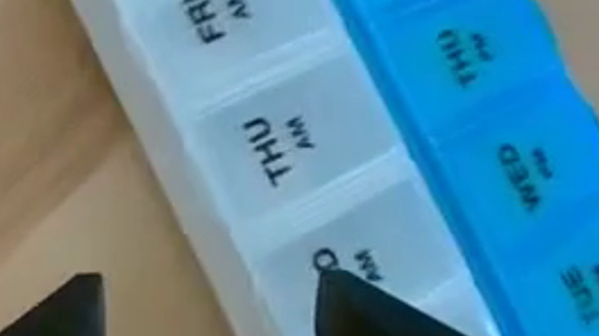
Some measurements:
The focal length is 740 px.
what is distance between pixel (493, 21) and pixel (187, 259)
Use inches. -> 3.4 in
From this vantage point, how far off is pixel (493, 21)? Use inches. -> 6.8 in
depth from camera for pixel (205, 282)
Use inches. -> 6.5 in
